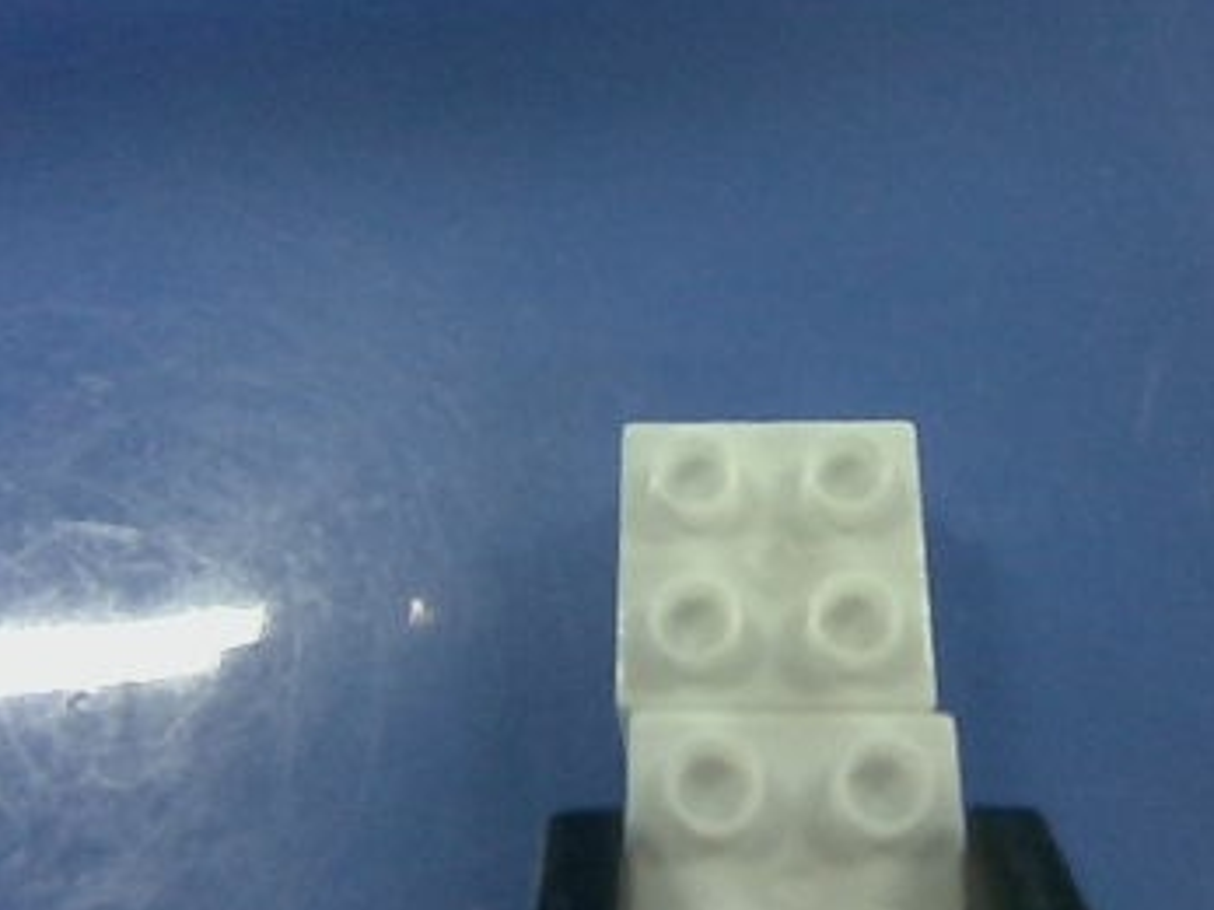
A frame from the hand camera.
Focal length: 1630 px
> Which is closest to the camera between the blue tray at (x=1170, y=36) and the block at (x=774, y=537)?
Checking the blue tray at (x=1170, y=36) against the block at (x=774, y=537), the one with less depth is the block.
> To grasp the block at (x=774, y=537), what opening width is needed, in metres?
The block at (x=774, y=537) has a width of 0.032 m.
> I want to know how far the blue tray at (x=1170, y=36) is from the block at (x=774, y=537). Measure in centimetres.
The actual distance between the blue tray at (x=1170, y=36) and the block at (x=774, y=537) is close to 10.4 cm.
